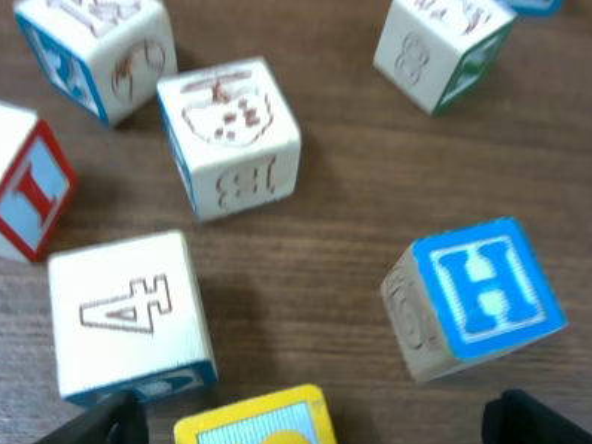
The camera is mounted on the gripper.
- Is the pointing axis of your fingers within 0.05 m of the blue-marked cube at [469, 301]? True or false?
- true
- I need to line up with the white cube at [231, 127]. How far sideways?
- left 0.023 m
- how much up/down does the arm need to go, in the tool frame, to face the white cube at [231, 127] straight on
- up 0.045 m
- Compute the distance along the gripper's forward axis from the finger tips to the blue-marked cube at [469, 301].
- ~0.023 m
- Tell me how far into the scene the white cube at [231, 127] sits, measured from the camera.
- ~0.123 m
